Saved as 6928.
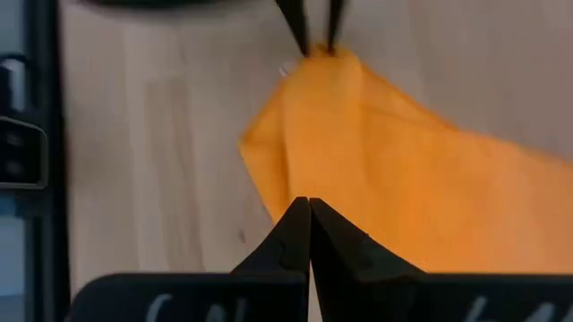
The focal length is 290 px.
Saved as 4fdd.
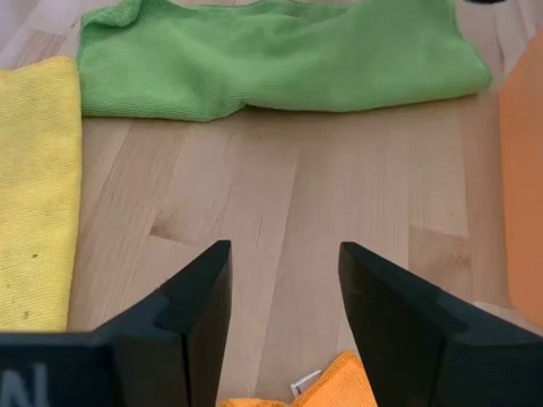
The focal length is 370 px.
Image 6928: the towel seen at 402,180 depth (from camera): 21.7 centimetres
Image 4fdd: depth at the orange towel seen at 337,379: 21.4 centimetres
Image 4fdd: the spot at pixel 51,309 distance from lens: 20.3 centimetres
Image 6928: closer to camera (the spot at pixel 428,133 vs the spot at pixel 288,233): the spot at pixel 288,233
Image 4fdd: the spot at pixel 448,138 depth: 33.1 centimetres
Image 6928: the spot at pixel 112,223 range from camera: 20.6 centimetres
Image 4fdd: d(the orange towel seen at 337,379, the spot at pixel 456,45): 33.9 centimetres
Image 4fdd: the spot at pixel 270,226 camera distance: 26.4 centimetres
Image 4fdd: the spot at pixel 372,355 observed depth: 8.5 centimetres
